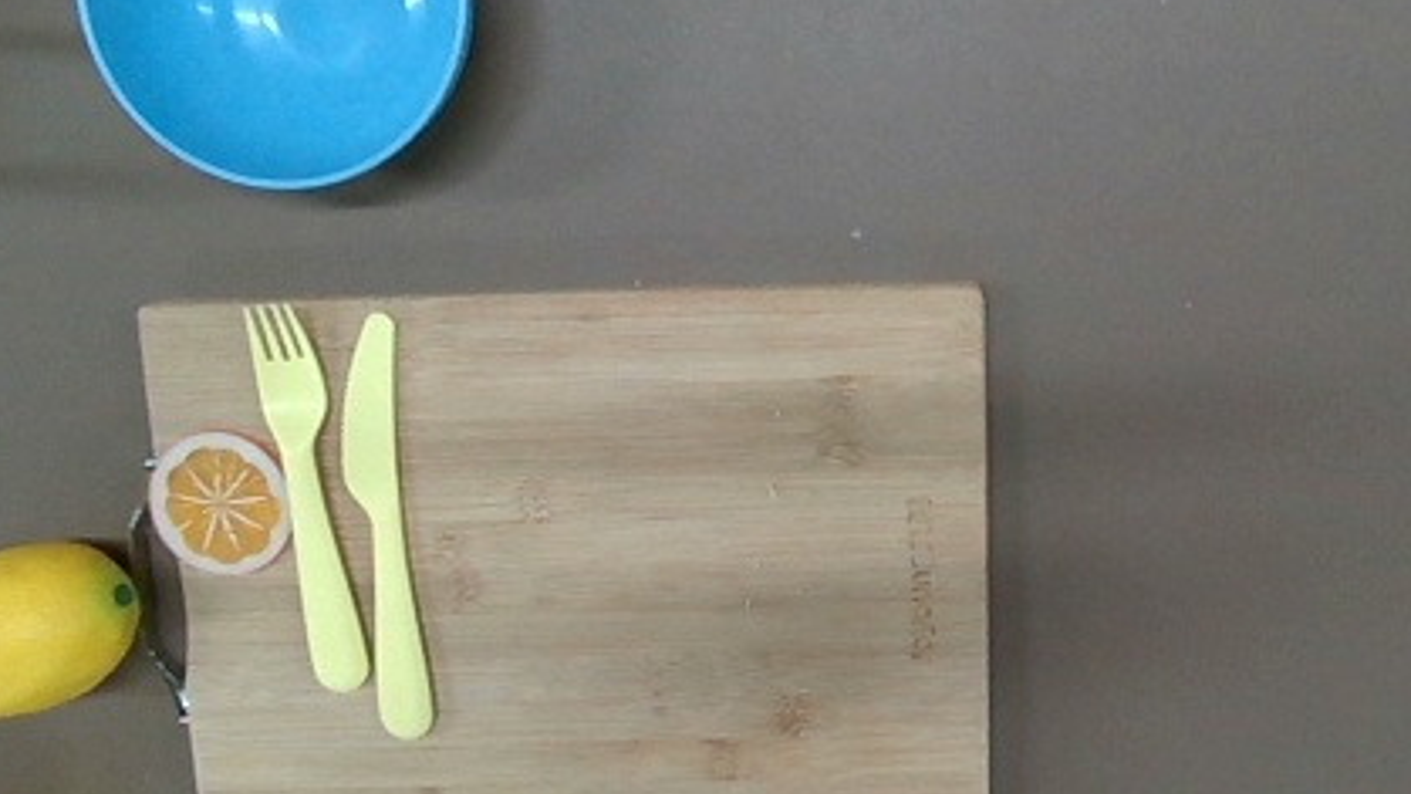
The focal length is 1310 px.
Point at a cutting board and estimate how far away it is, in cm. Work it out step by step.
Pixel: (639, 565)
Endpoints: (182, 584), (988, 569)
Size in pixels = √((988 − 182)² + (584 − 569)²) = 806 px
Physical size ≈ 32.5 cm
Depth = focal length × physical size / size in pixels = 1310 × 32.5 / 806 = 52.8 cm
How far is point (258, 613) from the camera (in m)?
0.527
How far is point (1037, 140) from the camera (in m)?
0.509
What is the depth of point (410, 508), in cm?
52.0
